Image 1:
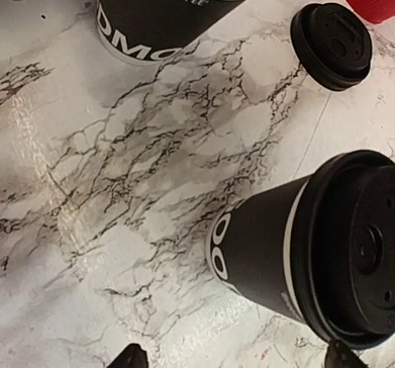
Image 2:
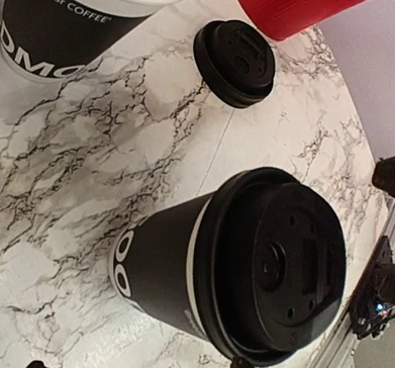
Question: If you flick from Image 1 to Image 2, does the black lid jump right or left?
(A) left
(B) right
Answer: (A) left

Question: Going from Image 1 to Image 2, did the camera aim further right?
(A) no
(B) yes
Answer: (B) yes

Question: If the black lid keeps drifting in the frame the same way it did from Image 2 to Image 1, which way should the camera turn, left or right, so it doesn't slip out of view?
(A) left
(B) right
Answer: (B) right

